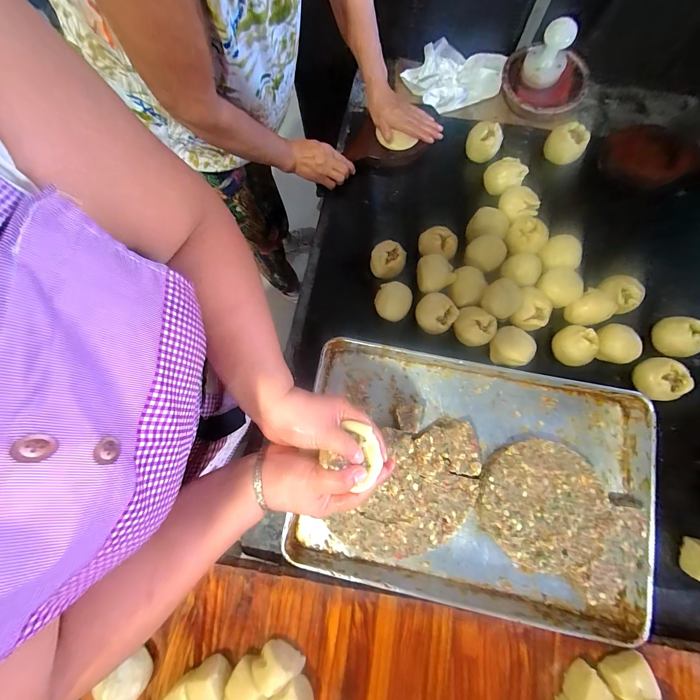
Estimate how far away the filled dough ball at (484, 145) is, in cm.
64.9
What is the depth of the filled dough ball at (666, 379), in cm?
55.6
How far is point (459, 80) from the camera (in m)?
0.679
